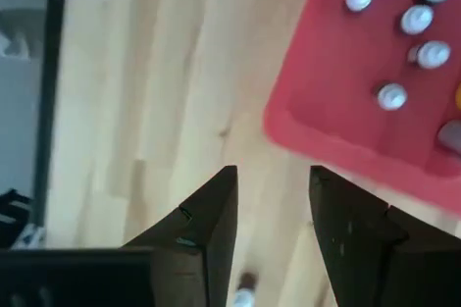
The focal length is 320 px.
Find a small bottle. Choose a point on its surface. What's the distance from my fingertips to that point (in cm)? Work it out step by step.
Where the fingertips would meet: at (280, 183), depth ≈ 10.9 cm
Small bottle: at (429, 55), depth ≈ 22.4 cm
Ahead = object depth − fingertip depth = 22.4 − 10.9 = 11.5 cm
Right of the fingertips ≈ 11.6 cm
Down from the fingertips ≈ -7.1 cm
Distance = √(ahead² + right² + down²) = √(11.5² + 11.6² + (-7.1)²) = 17.8 cm
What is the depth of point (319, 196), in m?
0.10
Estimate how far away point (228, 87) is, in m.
0.29
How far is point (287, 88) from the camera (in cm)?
28.5
